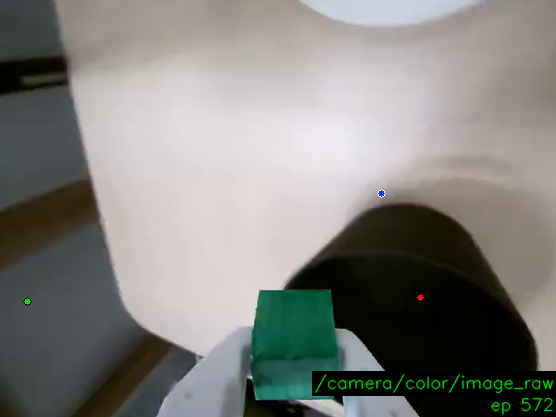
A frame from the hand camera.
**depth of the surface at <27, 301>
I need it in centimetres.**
Depth: 57.3 centimetres.

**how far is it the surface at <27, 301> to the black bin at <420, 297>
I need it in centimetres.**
roughly 70.6 centimetres

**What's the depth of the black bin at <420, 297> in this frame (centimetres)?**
Estimated at 26.5 centimetres.

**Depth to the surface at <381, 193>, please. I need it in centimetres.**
Approximately 24.7 centimetres.

